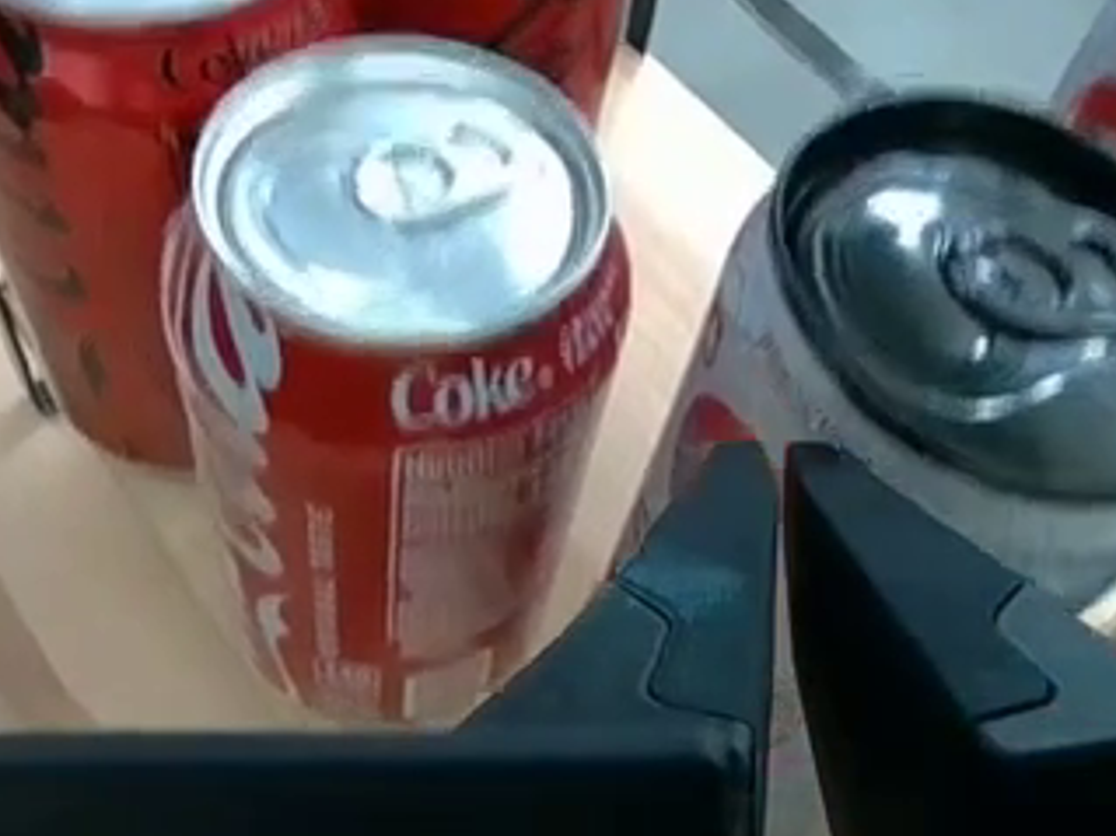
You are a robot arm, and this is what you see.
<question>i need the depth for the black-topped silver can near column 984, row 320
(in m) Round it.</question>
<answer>around 0.12 m</answer>
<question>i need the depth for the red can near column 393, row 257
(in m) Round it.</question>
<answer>around 0.14 m</answer>
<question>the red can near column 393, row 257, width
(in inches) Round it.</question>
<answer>around 2 in</answer>
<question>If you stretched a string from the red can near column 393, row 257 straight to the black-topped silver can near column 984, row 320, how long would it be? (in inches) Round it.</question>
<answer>around 3 in</answer>
